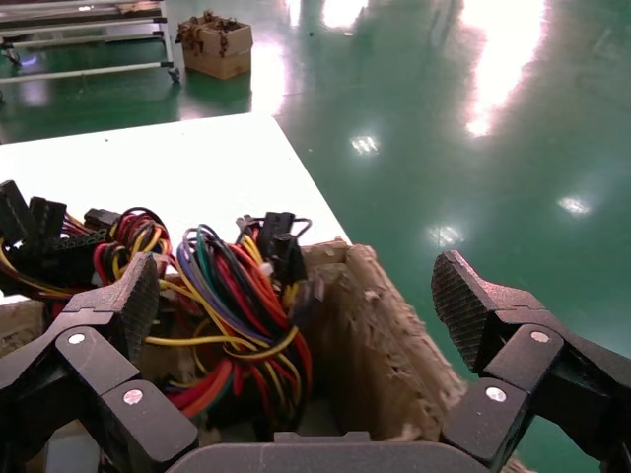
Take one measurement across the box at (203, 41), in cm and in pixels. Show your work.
Actual span ≈ 52.1 cm
Endpoints: (177, 34), (250, 56)
Apparent span = √((250 - 177)² + (56 - 34)²) = 76 px
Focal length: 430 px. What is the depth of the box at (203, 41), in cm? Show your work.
Distance from the camera = focal length · actual span / apparent span = 430 · 52.1 / 76 = 294.8 cm
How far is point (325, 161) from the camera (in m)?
2.10
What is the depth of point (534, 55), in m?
3.07
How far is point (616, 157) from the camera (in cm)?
212.7
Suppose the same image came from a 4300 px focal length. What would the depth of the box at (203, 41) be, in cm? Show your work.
Distance from the camera = focal length · actual span / apparent span = 4300 · 52.1 / 76 = 2947.8 cm
